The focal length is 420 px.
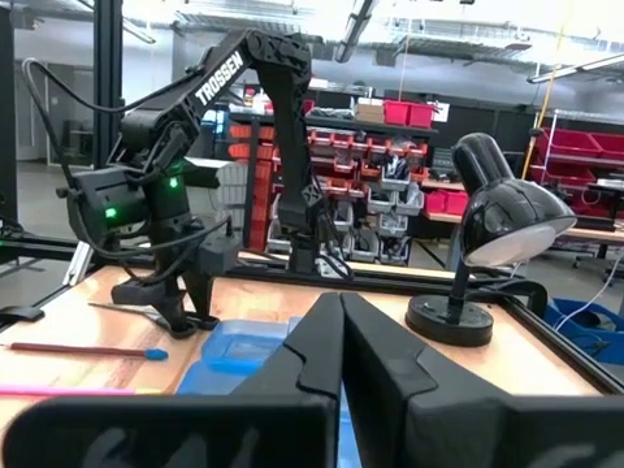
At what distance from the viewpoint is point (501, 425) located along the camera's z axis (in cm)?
3.5

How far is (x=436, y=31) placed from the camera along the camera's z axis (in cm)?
462.9

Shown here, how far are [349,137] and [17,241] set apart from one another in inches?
70.56

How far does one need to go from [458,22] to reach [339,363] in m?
5.30

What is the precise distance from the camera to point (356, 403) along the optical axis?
0.282 feet

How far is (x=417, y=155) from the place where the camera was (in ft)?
7.43

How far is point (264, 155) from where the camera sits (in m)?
2.54

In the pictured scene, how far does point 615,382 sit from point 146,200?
23.12 inches

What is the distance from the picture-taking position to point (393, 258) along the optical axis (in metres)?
2.30

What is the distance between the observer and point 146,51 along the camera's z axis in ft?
15.08

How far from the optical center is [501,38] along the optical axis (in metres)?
4.60

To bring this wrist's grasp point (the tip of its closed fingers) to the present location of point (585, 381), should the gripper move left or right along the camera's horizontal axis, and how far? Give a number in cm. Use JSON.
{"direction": "right", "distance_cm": 33.2}

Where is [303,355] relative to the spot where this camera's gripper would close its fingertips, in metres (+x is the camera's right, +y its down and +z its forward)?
(-0.008, 0.001, -0.040)

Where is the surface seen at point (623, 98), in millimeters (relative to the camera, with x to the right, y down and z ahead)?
(3427, -1499, 4733)

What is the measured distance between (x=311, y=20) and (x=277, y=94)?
15.006 feet

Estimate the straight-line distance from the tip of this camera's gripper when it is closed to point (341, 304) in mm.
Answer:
15

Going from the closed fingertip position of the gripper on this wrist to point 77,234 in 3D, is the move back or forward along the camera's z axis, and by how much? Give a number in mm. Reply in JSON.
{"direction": "forward", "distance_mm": 333}

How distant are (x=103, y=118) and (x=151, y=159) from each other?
30.6 cm

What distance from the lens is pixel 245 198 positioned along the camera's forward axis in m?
2.62

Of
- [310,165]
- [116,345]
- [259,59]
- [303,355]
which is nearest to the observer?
[303,355]

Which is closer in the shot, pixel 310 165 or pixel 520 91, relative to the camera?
pixel 310 165

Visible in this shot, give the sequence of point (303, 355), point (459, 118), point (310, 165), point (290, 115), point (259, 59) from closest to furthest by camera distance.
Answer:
point (303, 355) → point (259, 59) → point (290, 115) → point (310, 165) → point (459, 118)

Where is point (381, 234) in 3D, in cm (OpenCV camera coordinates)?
(37.6, 0.3, 231.5)

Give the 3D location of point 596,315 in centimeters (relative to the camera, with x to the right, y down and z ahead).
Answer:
(175.0, 50.1, 263.9)

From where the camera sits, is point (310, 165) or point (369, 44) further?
point (369, 44)

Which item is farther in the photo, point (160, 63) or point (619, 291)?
point (160, 63)

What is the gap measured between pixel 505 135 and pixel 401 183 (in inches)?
118.66
